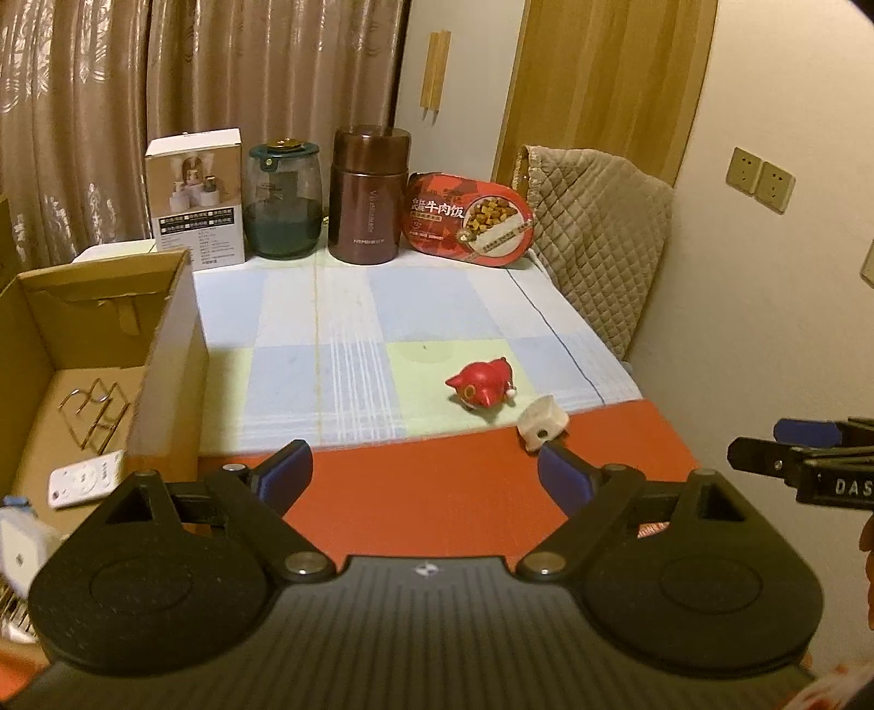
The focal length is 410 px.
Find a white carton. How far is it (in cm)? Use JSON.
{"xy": [197, 199], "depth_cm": 45.6}
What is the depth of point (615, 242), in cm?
78.3
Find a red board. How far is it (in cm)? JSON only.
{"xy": [437, 497], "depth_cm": 31.4}
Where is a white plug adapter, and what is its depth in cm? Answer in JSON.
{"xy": [542, 423], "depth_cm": 34.5}
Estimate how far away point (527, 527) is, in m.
0.300
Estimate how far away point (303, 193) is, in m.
0.530
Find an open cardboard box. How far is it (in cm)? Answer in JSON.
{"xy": [92, 355], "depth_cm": 33.2}
